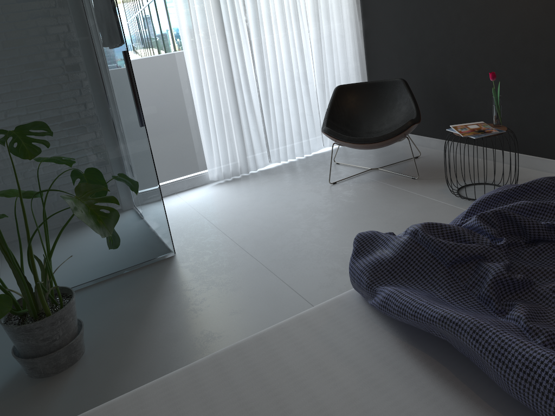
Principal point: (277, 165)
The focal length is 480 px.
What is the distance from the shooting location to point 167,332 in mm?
2229

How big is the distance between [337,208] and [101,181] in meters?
1.62

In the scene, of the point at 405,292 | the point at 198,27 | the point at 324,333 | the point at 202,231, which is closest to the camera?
the point at 405,292

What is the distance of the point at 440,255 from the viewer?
4.36 ft

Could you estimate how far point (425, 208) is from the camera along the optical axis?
312cm

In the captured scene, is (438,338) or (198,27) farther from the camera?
(198,27)

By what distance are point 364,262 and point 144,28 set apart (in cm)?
311

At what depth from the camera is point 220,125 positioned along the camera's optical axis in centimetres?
421

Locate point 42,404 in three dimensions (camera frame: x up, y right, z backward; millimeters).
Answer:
(-948, -931, -1892)

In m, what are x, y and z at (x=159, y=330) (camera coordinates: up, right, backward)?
(-0.78, -0.56, -2.26)

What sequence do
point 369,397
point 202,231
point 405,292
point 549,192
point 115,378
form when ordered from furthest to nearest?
1. point 202,231
2. point 115,378
3. point 549,192
4. point 405,292
5. point 369,397

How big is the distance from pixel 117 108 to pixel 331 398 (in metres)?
2.07

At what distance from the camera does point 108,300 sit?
8.51ft

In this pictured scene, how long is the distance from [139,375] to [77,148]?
1.28 meters

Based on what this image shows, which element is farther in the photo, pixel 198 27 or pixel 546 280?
pixel 198 27

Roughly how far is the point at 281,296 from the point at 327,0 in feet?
9.97

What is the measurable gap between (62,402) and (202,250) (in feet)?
4.12

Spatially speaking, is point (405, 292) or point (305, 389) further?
point (405, 292)

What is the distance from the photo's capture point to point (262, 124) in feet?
14.5

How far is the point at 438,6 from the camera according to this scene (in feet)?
12.6

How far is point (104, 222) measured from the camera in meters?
1.78

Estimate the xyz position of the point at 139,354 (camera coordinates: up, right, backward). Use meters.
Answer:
(-0.83, -0.61, -2.11)

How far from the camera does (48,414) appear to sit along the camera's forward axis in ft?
6.02
